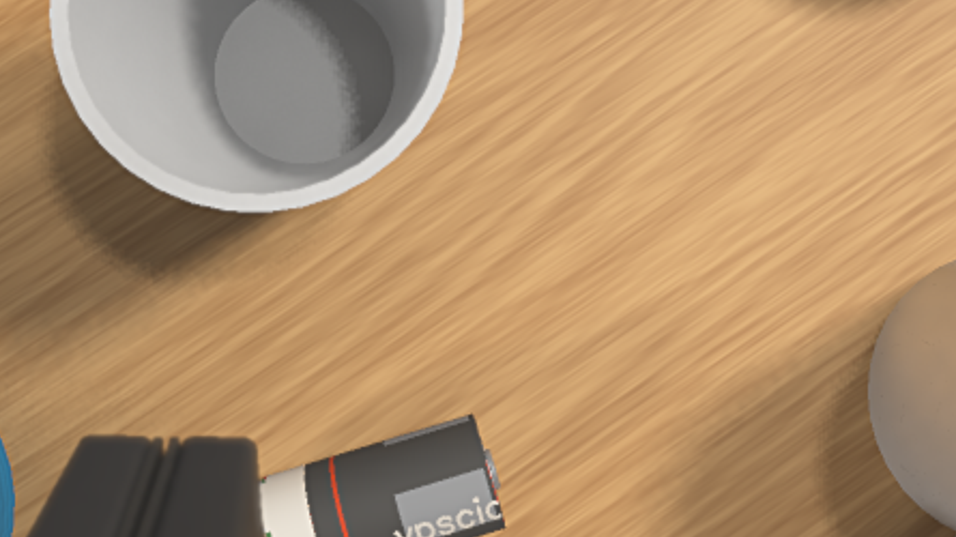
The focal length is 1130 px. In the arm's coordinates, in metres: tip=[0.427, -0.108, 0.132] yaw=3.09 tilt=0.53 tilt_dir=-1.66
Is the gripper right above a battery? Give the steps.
Battery: pixel (381, 503)
Where the gripper would land: (319, 358)
Gap right in the image ~ 0.016 m
Gap up in the image ~ -0.027 m
Image right, in the arm's axes = (cos(yaw), sin(yaw)) = (cos(3.09), sin(3.09)) = (-0.999, 0.052)
Image up, in the arm's axes = (-sin(yaw), cos(yaw)) = (-0.052, -0.999)
Move = gap right * image right + gap up * image up = 0.016 * (-0.999, 0.052) + (-0.027) * (-0.052, -0.999) = (-0.015, 0.028) m
Goal = tip + move = (0.427, -0.108) + (-0.015, 0.028) = (0.412, -0.080) m
Length of the move = sqrt((-0.015)**2 + 0.028**2) = 0.032 m
Lined up (within 0.02 m)? 0.032 >= 0.02, so no
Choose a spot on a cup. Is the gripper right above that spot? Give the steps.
Cup: pixel (256, 9)
Where the gripper would land: (319, 358)
Gap right in the image ~ -0.016 m
Gap up in the image ~ 0.083 m
Image right, in the arm's axes = (cos(yaw), sin(yaw)) = (cos(3.09), sin(3.09)) = (-0.999, 0.052)
Image up, in the arm's axes = (-sin(yaw), cos(yaw)) = (-0.052, -0.999)
Move = gap right * image right + gap up * image up = -0.016 * (-0.999, 0.052) + 0.083 * (-0.052, -0.999) = (0.012, -0.084) m
Goal = tip + move = (0.427, -0.108) + (0.012, -0.084) = (0.439, -0.192) m
Length of the move = sqrt(0.012**2 + (-0.084)**2) = 0.085 m
Lined up (within 0.02 m)? 0.085 >= 0.02, so no
